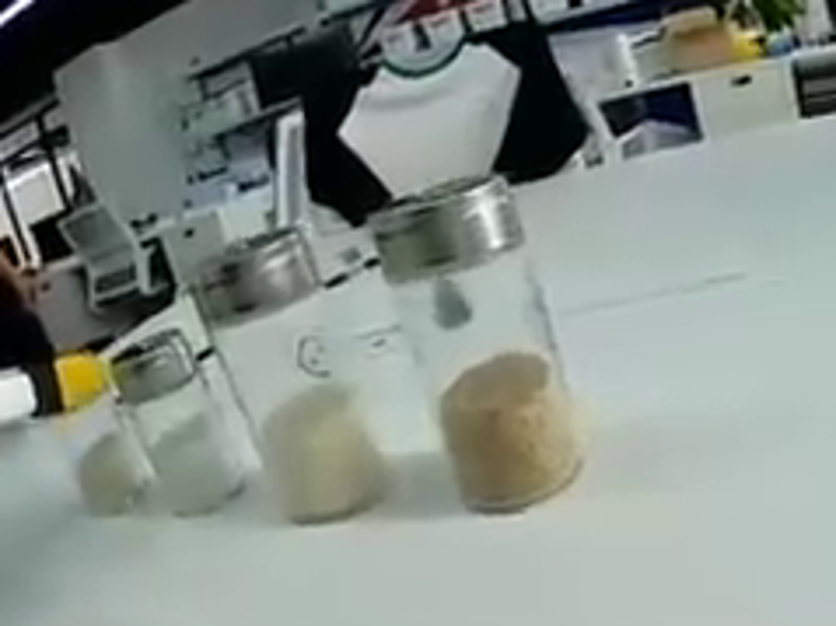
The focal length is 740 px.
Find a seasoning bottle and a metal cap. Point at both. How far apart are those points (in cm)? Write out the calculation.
Seasoning bottle: at (452, 239), depth ≈ 25.0 cm
Metal cap: at (148, 368), depth ≈ 33.5 cm
Gap across the image ≈ 15.6 cm
Depth gap = 33.5 - 25.0 = 8.5 cm
Distance = √(gap across the image² + depth gap²) = √(15.6² + 8.5²) = 17.8 cm
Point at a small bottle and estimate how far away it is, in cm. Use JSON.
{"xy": [180, 428], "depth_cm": 34.7}
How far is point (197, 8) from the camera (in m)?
5.32
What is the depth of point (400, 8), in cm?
498.8
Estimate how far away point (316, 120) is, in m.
1.24
